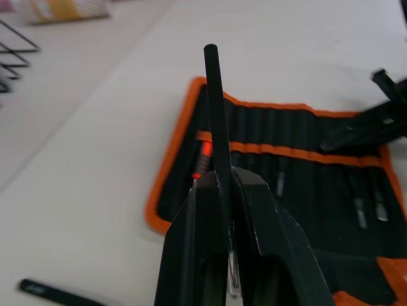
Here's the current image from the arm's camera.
**Question:** distance from the spot at <232, 199> to the tweezers at <215, 115> in cm? Roughly is fine. Answer in JSON.
**Answer:** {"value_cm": 4}

**Question:** Depth of the tweezers at <215, 115> from the viewer in cm? Roughly is fine. Answer in JSON.
**Answer:** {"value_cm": 11}

**Question:** The spot at <245, 111> to the spot at <239, 158>, how far in cm? Roughly is fine. Answer in JSON.
**Answer:** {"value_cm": 6}

**Question:** Need depth of the spot at <372, 179> from the camera. Report lengths in cm. Roughly is fine. Answer in JSON.
**Answer:** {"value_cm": 21}

**Question:** Estimate how far the spot at <51, 296> lies from the spot at <283, 142> in the physical scene. Report lengths in cm. Roughly is fine. Answer in JSON.
**Answer:** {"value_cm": 22}

**Question:** What's the depth of the spot at <245, 111> in this frame in cm? Roughly is fine. Answer in JSON.
**Answer:** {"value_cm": 27}

**Question:** How far does the camera sit from the spot at <232, 199> in cm? Roughly is fine. Answer in JSON.
**Answer:** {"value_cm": 8}

**Question:** Say which is more distant from the camera: the spot at <283, 142> or the spot at <91, 14>. Answer in JSON.
**Answer:** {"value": "spot at <91, 14>"}

